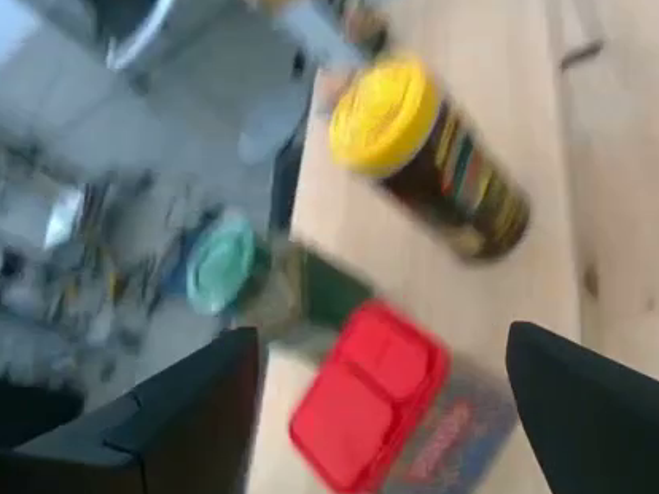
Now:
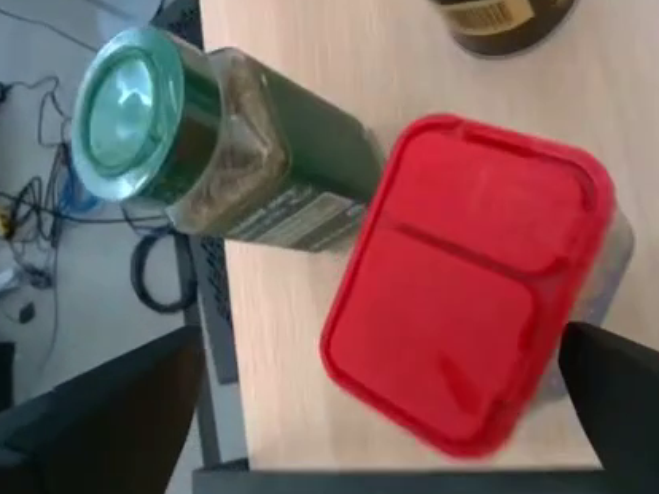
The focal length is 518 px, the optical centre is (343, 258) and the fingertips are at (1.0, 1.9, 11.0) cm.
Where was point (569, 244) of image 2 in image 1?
[416, 389]
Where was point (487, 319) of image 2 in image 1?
[371, 422]
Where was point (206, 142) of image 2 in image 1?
[259, 288]
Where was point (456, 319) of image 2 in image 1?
[357, 419]
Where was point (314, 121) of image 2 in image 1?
[333, 285]
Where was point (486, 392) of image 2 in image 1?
[361, 461]
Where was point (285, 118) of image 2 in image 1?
[312, 282]
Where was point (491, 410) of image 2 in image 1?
[361, 473]
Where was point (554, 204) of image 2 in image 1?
[415, 367]
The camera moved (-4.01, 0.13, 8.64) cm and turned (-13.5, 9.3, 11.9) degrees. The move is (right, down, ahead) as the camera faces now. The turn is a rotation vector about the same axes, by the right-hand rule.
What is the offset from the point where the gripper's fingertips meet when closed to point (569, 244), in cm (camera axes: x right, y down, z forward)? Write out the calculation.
Match in image 1: (416, 389)
Lens distortion: small
Without the rotation = (416, 389) rotated by (13.5, -9.3, -11.9) degrees = (343, 256)
Disparity in x = 343 − 569 = -226 px
Pixels from centre = 343 − 343 = 0 px
Depth = (focal length × move right − pixels from centre × move ahead) ÷ disparity = (518 × (-4.01) − 0 × 8.64) ÷ (-226) = (-2077.18 − 0) ÷ (-226) = -2077.18 ÷ (-226) = 9.2 cm
Right of the camera = (x − centre x) × depth ÷ focal length = (569 − 343) × 9.2 ÷ 518 = 4.0 cm
Down from the camera = (y − centre y) × depth ÷ focal length = (244 − 258) × 9.2 ÷ 518 = -0.2 cm
Offset = (right, down, depth) − fingertips = (4.0, -0.2, 9.2) − (1.0, 1.9, 11.0) = (3.0, -2.1, -1.8) cm
Would the fingertips close on that exact spot? no
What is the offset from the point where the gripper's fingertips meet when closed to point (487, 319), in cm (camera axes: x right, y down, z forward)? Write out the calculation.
Match in image 1: (371, 422)
Lens distortion: small
Without the rotation = (371, 422) rotated by (13.5, -9.3, -11.9) degrees = (307, 295)
Disparity in x = 307 − 487 = -180 px
Pixels from centre = 307 − 343 = -36 px
Depth = (focal length × move right − pixels from centre × move ahead) ÷ disparity = (518 × (-4.01) − (-36) × 8.64) ÷ (-180) = (-2077.18 − (-311.04)) ÷ (-180) = -1766.14 ÷ (-180) = 9.8 cm
Right of the camera = (x − centre x) × depth ÷ focal length = (487 − 343) × 9.8 ÷ 518 = 2.7 cm
Down from the camera = (y − centre y) × depth ÷ focal length = (319 − 258) × 9.8 ÷ 518 = 1.2 cm
Offset = (right, down, depth) − fingertips = (2.7, 1.2, 9.8) − (1.0, 1.9, 11.0) = (1.7, -0.7, -1.2) cm
Would the fingertips close on that exact spot? maybe
